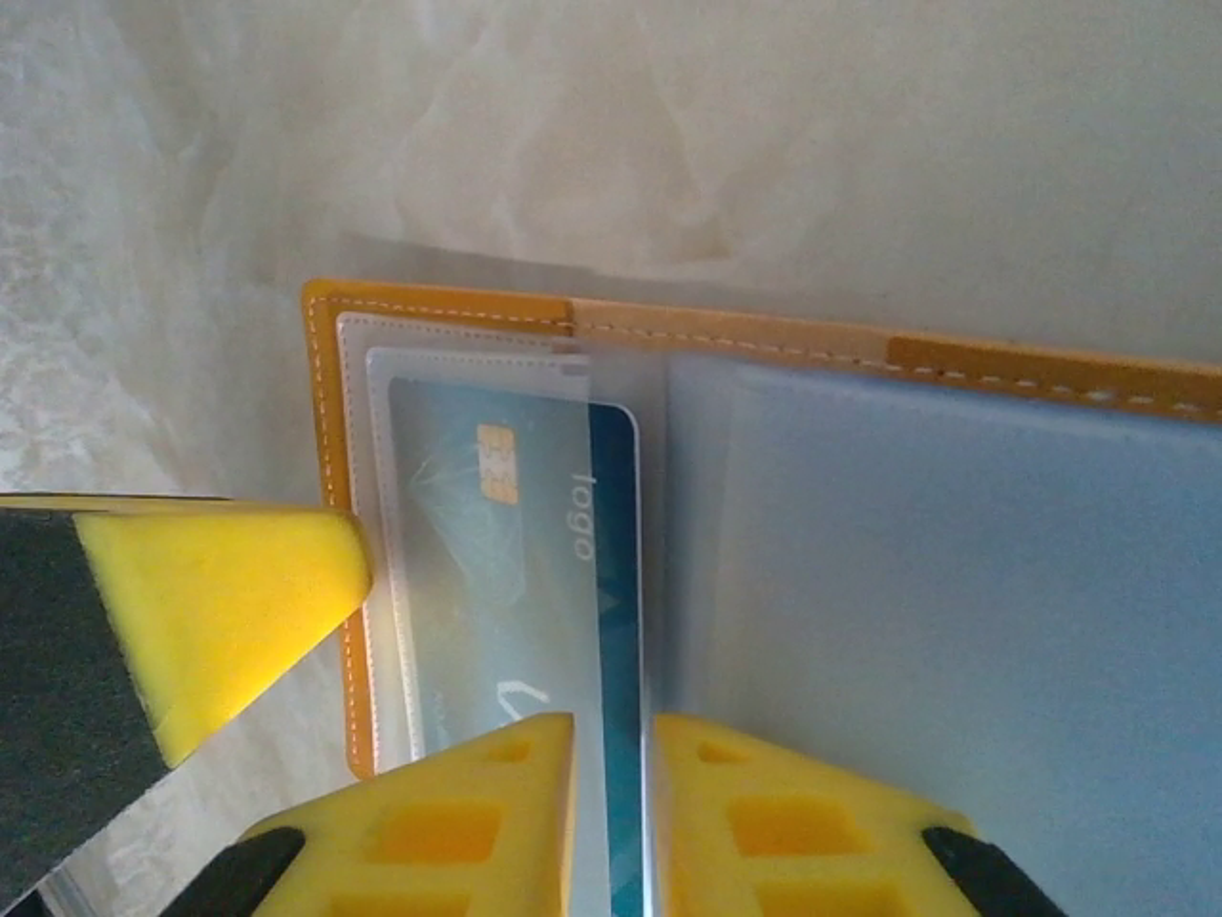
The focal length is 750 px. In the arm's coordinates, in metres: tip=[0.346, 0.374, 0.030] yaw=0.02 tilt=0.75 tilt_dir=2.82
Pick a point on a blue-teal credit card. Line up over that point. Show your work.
Blue-teal credit card: at (520, 507)
Spot straight below the gripper: (667, 715)
Offset right in the picture ≈ -0.024 m
Offset up in the picture ≈ 0.025 m
Picture right, in the arm's axes = (cos(yaw), sin(yaw)) = (cos(0.02), sin(0.02)) = (1.000, 0.020)
Picture up, in the arm's axes = (-sin(yaw), cos(yaw)) = (-0.020, 1.000)
Move = offset right × picture right + offset up × picture up = -0.024 × (1.000, 0.020) + 0.025 × (-0.020, 1.000) = (-0.025, 0.025) m
Target = tip + move = (0.346, 0.374) + (-0.025, 0.025) = (0.321, 0.399) m
Distance to move = √((-0.025)² + 0.025²) = 0.035 m
Already lined up (within 0.02 m)? 0.035 ≥ 0.02, so no
